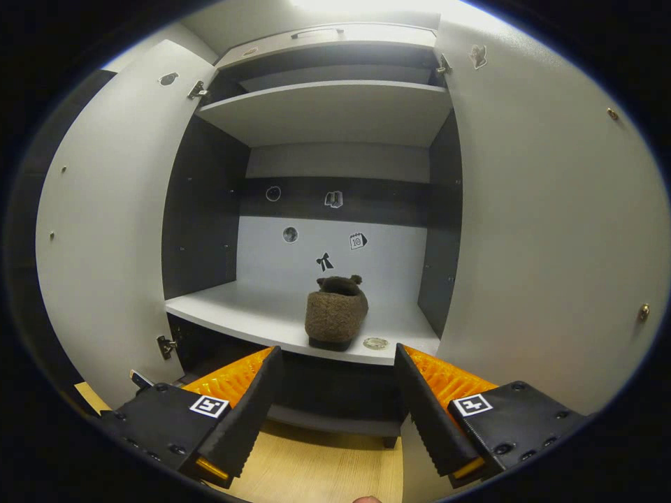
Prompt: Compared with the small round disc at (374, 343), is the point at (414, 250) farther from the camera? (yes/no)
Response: Yes.

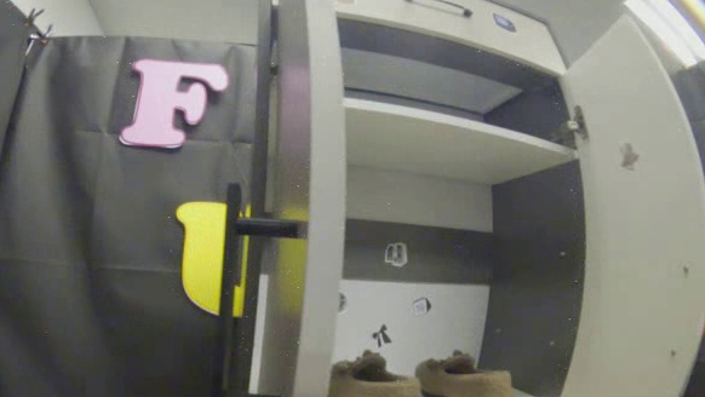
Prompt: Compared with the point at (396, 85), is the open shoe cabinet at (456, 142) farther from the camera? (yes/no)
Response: No.

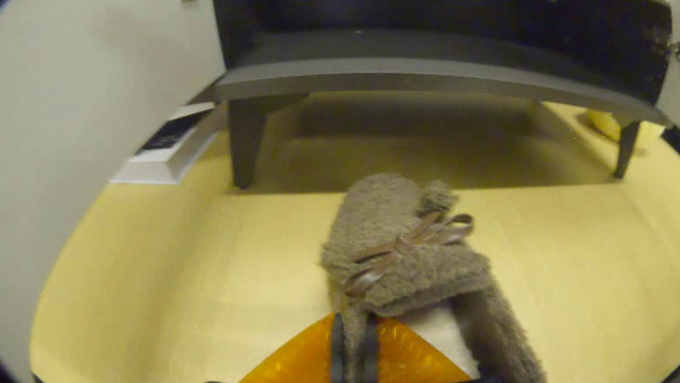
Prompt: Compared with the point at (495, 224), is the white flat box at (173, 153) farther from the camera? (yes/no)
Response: Yes.

